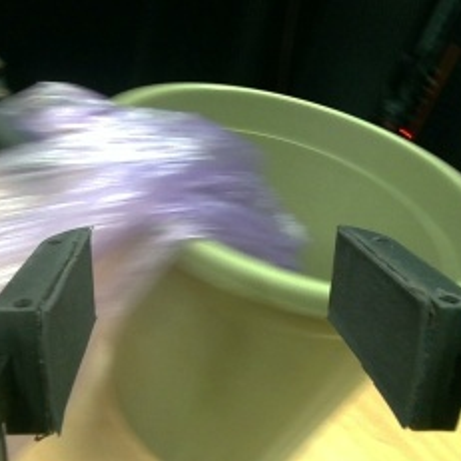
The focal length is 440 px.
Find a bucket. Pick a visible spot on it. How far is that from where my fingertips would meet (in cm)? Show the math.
Where the fingertips would meet: pixel (208, 249), depth ≈ 11.2 cm
Bucket: pixel (236, 370), depth ≈ 20.1 cm
Ahead = object depth - fingertip depth = 20.1 - 11.2 = 8.9 cm
Right of the fingertips ≈ 2.0 cm
Down from the fingertips ≈ 6.1 cm
Straight-line distance = √(ahead² + right² + down²) = √(8.9² + 2.0² + 6.1²) = 11.0 cm
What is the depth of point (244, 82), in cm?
159.1
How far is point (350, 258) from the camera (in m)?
0.09
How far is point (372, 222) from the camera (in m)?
0.30
